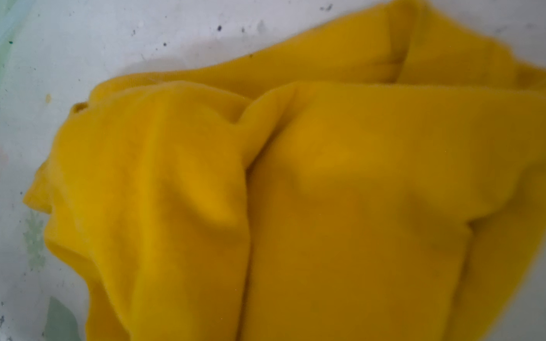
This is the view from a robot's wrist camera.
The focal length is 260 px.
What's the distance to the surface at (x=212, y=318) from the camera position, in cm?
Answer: approximately 6.5 cm
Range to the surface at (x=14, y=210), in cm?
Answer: approximately 14.4 cm
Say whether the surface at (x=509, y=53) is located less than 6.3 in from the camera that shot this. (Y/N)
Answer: Y
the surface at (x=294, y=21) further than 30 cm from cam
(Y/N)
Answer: N
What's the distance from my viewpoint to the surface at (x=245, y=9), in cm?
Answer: approximately 11.0 cm
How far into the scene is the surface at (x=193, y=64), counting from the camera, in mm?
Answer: approximately 115 mm
